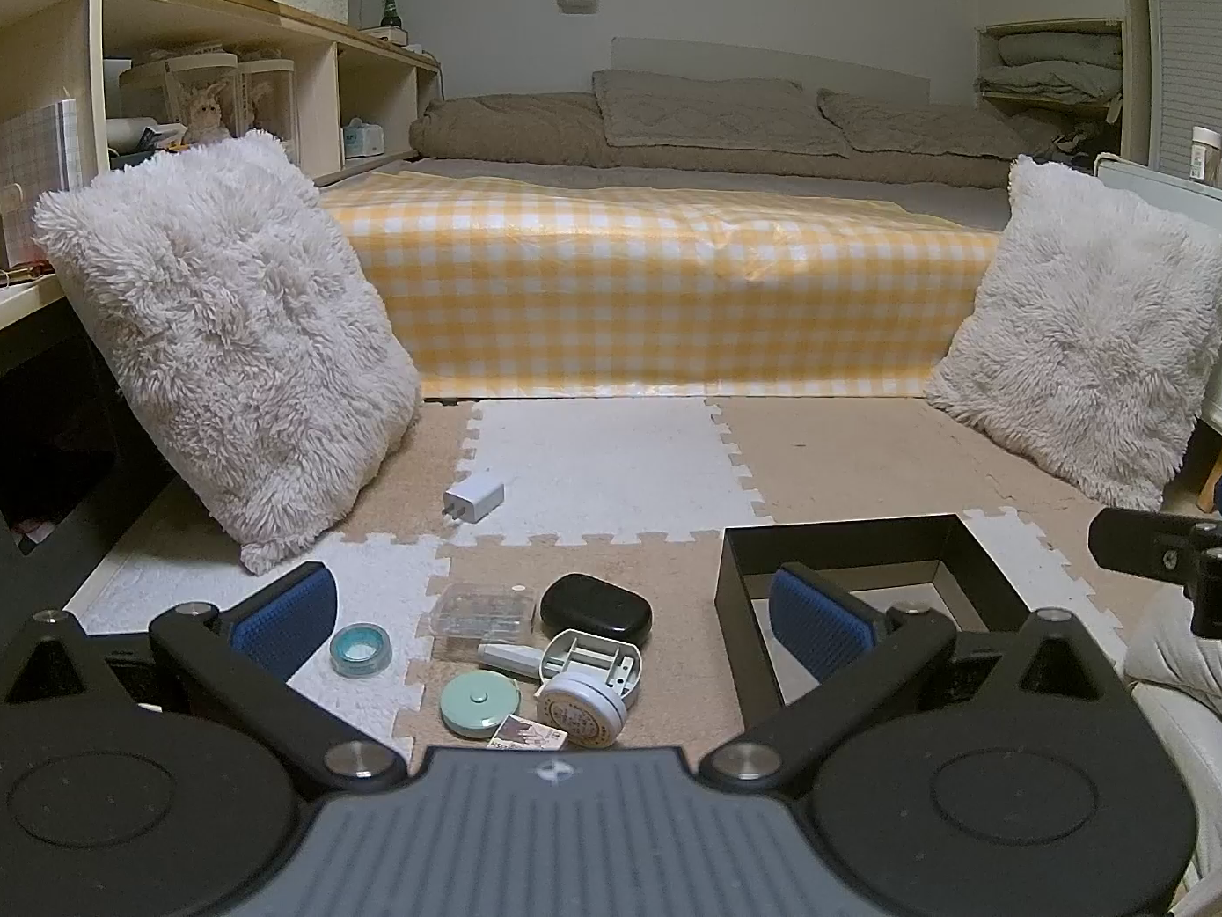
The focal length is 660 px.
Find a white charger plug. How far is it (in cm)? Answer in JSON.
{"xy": [474, 502], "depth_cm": 57.8}
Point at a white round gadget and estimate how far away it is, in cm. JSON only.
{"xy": [581, 708], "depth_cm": 34.4}
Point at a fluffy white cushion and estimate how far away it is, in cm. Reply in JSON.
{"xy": [228, 337], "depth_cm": 48.0}
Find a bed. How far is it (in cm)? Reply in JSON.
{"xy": [669, 293], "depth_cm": 74.3}
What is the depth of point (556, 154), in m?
1.698
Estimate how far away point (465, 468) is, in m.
0.673
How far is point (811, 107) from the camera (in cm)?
186.2
